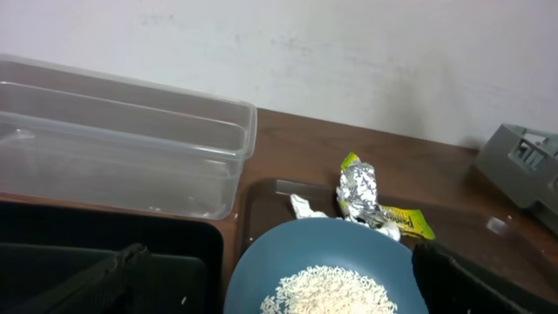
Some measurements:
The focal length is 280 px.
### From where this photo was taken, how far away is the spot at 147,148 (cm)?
26 cm.

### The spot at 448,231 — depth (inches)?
That's 16 in.

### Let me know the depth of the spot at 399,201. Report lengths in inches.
17 in, roughly.

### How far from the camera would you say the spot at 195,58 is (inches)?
Approximately 22 in.

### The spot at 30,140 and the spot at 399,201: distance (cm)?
The distance is about 44 cm.

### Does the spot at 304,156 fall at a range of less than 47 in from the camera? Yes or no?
yes

